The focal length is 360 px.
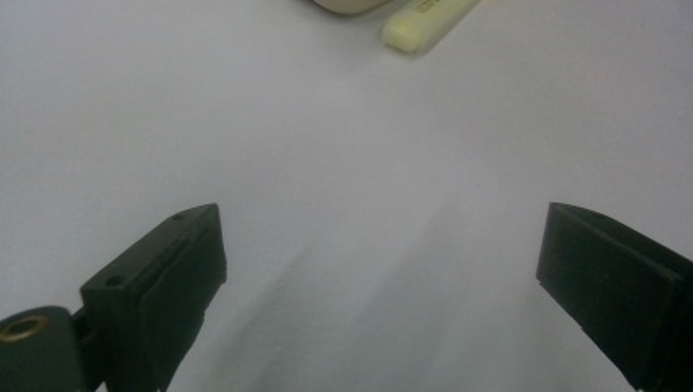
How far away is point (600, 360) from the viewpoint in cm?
11.7

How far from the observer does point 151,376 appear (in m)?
0.060

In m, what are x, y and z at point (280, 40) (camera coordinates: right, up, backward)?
(-0.039, 0.091, -0.207)

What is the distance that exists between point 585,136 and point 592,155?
1.2cm

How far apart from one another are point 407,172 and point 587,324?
92 millimetres

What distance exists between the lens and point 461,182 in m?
0.154

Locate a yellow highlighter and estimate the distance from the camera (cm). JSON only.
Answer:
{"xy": [425, 22], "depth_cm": 19.6}

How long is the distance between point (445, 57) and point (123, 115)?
171 millimetres

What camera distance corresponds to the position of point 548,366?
0.116 metres

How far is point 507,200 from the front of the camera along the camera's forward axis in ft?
0.492

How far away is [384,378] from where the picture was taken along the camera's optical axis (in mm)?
113

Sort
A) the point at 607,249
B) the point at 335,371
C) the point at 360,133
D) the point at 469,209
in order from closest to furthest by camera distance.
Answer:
1. the point at 607,249
2. the point at 335,371
3. the point at 469,209
4. the point at 360,133

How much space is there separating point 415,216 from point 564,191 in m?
0.067

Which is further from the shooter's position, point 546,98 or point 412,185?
point 546,98

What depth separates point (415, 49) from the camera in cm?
19.6

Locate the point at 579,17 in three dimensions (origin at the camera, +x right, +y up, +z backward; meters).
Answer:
(0.149, 0.115, -0.226)

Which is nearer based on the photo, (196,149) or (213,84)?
(196,149)

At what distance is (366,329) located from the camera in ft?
0.397
